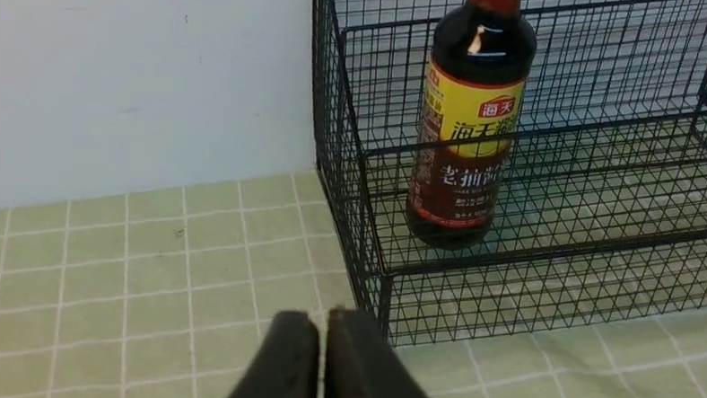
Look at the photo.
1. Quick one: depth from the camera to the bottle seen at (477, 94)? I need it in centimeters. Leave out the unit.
50.9
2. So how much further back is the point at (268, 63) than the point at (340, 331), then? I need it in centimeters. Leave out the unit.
52.8
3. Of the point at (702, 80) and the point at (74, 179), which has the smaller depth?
point at (74, 179)
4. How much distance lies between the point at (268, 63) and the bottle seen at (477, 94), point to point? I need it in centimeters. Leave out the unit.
19.6
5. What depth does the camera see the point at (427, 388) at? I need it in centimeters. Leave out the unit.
55.4
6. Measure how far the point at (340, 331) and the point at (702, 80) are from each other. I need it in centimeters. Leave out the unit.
74.7
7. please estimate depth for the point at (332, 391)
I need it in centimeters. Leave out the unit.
10.4
